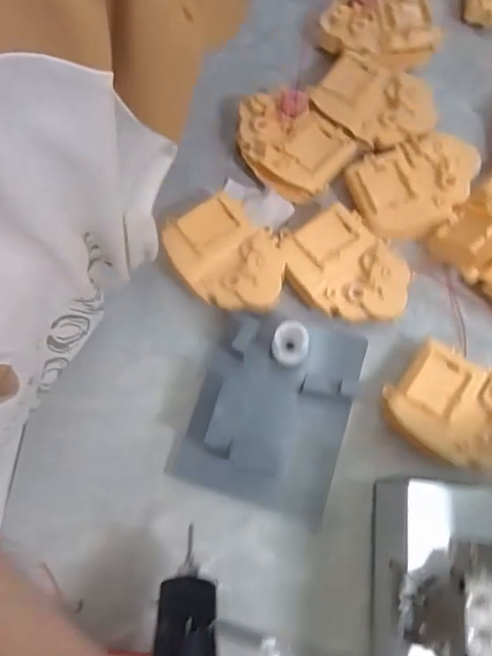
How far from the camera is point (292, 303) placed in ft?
1.31

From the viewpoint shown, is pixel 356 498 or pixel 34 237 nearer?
pixel 34 237

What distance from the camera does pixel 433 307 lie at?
1.300 ft

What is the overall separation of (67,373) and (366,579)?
0.850 feet

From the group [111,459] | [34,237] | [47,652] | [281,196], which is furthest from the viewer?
[281,196]

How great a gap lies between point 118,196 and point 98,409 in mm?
173

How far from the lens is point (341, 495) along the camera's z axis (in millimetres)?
364

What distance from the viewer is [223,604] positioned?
0.34 meters

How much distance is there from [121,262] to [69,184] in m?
0.10

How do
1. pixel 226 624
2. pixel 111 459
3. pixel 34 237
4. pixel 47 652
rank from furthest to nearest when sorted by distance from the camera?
pixel 111 459 → pixel 226 624 → pixel 47 652 → pixel 34 237

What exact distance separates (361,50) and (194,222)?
21.3 cm

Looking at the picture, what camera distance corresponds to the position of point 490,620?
0.25 m

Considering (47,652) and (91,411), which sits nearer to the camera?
(47,652)

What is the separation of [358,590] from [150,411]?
7.52 inches

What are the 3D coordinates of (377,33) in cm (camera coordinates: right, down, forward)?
(11.4, -25.4, 44.5)

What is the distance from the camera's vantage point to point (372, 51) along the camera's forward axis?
441 mm

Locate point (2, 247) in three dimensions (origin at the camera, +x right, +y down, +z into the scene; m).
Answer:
(-0.109, -0.036, 0.230)

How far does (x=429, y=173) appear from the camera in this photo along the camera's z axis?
1.308ft

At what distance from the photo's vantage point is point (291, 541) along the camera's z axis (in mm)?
358

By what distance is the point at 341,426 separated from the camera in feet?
1.21

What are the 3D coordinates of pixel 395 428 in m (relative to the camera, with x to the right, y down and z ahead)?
(0.106, 0.071, 0.367)

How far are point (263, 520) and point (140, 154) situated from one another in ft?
0.83

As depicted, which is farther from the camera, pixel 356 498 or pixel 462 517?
pixel 356 498
